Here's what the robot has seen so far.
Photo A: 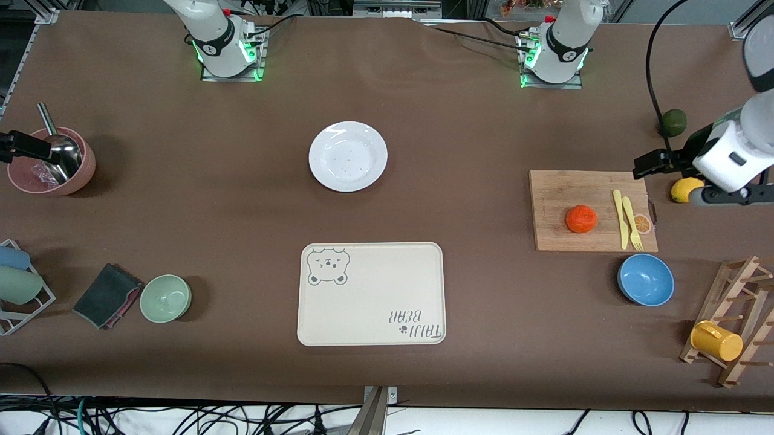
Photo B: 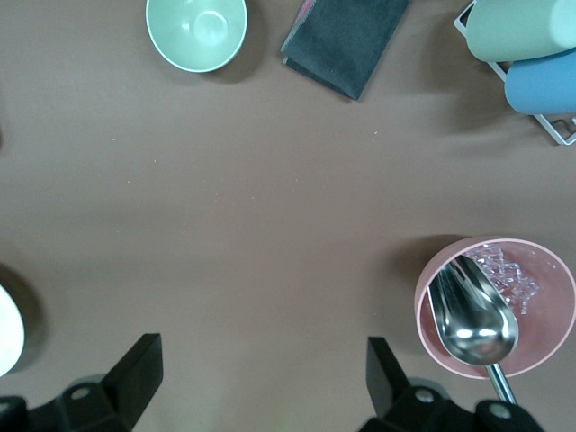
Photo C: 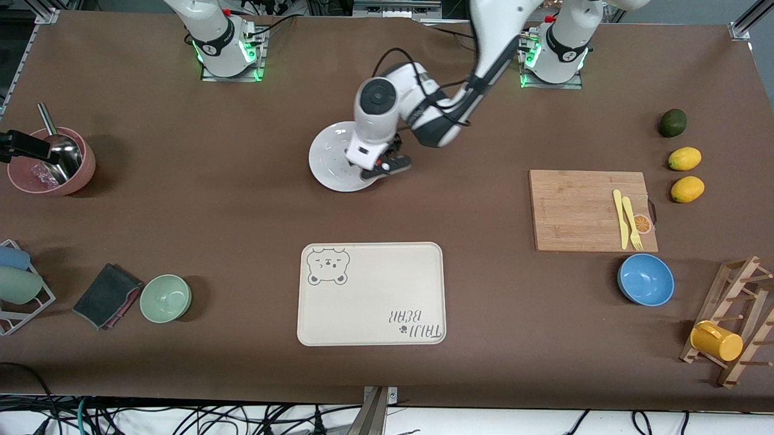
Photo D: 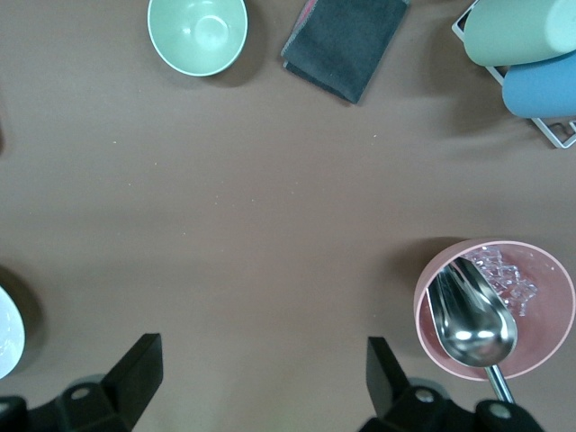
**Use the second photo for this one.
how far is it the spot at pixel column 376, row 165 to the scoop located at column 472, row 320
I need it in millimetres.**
242

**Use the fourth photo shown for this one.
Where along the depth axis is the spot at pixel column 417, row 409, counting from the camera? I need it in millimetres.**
98

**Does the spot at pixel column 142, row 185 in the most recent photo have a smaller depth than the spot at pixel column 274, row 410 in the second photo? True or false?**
True

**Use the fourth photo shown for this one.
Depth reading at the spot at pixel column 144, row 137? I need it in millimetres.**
496

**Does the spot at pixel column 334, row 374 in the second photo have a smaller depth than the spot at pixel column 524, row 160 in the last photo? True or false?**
False

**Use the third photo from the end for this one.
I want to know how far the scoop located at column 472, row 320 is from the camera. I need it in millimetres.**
452

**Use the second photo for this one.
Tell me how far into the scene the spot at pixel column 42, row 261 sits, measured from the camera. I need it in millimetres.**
551

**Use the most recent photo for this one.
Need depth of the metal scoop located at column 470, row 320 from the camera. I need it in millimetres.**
458

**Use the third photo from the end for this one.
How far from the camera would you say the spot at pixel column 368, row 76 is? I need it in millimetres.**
448

